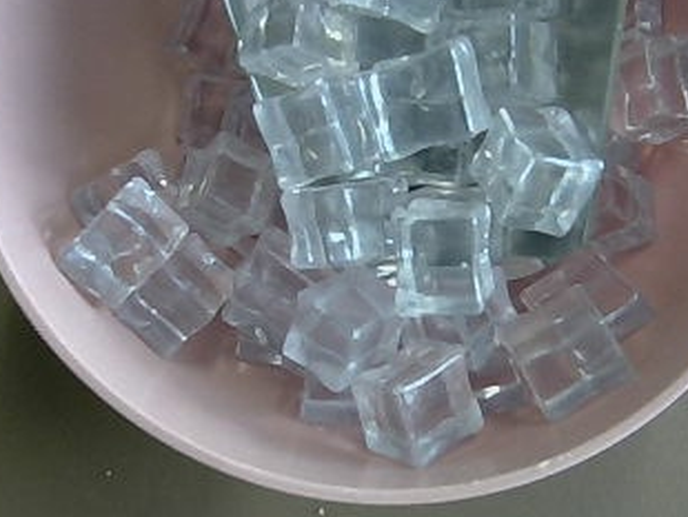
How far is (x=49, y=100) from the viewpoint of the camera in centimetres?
27.4

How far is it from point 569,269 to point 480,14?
0.070 m

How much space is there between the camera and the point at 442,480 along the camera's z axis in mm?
235

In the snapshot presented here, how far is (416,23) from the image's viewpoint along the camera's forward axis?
245 millimetres

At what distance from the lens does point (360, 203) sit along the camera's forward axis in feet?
0.813

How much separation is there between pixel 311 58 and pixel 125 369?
0.087 meters

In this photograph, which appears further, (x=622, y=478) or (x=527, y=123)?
(x=622, y=478)

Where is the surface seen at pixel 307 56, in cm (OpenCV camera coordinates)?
(-0.9, -4.8, 24.4)

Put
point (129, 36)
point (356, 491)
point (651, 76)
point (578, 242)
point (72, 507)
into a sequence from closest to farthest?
point (356, 491), point (578, 242), point (651, 76), point (129, 36), point (72, 507)

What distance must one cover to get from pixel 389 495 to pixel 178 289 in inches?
3.10

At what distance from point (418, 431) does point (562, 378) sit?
3.8 centimetres

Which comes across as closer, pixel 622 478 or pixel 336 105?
pixel 336 105

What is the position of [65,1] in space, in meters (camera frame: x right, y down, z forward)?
(-0.074, -0.068, 0.273)

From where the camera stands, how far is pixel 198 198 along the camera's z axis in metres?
0.271

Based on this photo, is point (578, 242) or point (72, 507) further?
point (72, 507)

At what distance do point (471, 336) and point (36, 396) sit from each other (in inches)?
5.88

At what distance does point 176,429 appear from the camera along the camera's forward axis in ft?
0.759

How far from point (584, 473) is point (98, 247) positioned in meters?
0.171

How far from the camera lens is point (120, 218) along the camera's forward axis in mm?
253

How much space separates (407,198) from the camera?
0.249 m

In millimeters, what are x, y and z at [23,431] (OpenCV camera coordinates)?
(-103, 55, 325)

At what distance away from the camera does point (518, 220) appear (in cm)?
24.6

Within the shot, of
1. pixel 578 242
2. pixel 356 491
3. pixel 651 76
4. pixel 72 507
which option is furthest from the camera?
pixel 72 507
